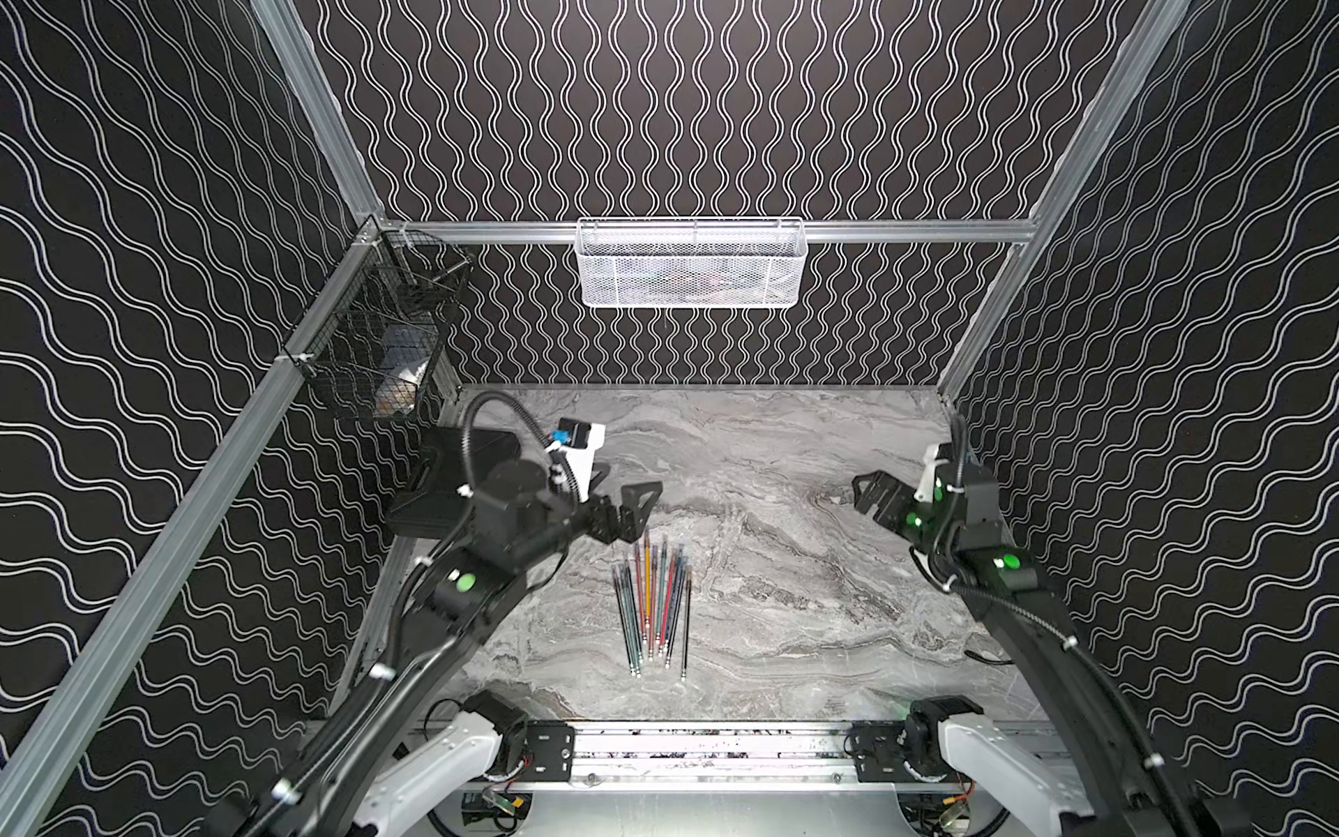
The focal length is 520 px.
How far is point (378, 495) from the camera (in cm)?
97.5
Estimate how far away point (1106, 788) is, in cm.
41.3
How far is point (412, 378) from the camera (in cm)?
81.8
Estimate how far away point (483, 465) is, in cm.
103.0
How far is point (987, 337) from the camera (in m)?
1.121
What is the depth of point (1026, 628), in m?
0.494
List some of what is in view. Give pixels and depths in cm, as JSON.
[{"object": "black wire basket", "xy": [374, 349], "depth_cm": 95.4}]
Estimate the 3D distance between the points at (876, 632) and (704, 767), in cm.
35.4
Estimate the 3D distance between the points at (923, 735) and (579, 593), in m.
0.558
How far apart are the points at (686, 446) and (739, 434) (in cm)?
12.2
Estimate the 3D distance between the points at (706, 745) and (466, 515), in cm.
52.2
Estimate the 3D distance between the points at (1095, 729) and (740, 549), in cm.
58.6
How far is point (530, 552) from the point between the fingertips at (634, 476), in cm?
18.8
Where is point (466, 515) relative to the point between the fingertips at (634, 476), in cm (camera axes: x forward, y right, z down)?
-17.7, -15.4, 2.7
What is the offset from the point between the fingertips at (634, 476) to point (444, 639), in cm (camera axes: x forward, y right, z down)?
-23.2, -15.1, 12.9
